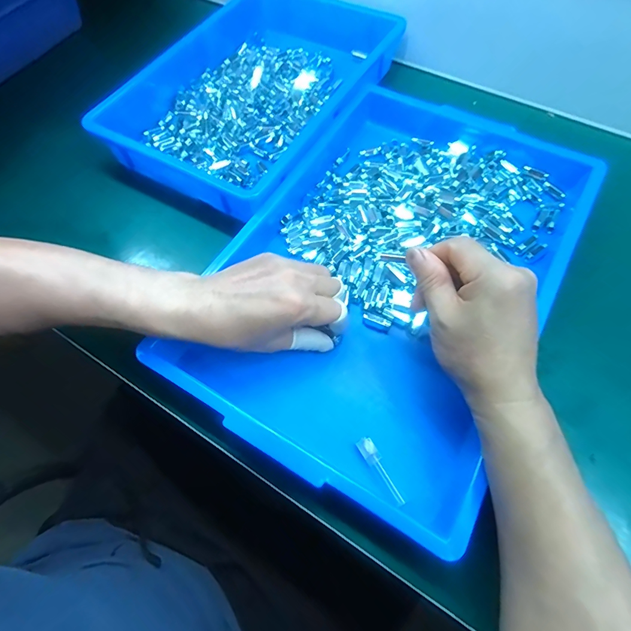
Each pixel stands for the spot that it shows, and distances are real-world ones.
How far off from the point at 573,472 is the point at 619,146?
1.459 ft

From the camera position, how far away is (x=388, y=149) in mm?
463

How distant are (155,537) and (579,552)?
426mm

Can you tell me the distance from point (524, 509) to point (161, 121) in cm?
56.3

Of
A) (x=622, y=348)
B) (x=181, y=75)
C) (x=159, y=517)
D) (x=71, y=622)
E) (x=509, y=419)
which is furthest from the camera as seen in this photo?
(x=181, y=75)

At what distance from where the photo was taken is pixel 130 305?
277mm

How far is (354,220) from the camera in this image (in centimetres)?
40.8

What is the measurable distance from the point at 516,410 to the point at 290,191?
11.80 inches

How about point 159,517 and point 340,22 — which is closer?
point 159,517

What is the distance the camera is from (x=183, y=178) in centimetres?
41.7

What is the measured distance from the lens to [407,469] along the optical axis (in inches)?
11.87

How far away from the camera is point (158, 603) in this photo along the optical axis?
36.5 centimetres

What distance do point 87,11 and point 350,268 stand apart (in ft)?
2.263

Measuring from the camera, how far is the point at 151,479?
467 mm

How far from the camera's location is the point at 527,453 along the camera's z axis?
23.3cm

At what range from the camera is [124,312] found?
28.0cm

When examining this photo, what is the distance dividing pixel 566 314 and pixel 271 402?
318 mm

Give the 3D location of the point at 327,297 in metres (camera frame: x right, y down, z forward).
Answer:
(0.010, -0.015, 0.310)

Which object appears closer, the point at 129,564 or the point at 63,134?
the point at 129,564

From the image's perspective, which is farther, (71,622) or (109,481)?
(109,481)

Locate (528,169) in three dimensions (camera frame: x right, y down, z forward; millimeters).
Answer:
(243, -166, 429)

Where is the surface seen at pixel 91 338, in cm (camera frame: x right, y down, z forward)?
(-19.0, 2.0, 32.0)

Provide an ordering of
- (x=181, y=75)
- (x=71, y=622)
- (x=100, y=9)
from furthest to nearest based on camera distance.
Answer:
(x=100, y=9)
(x=181, y=75)
(x=71, y=622)
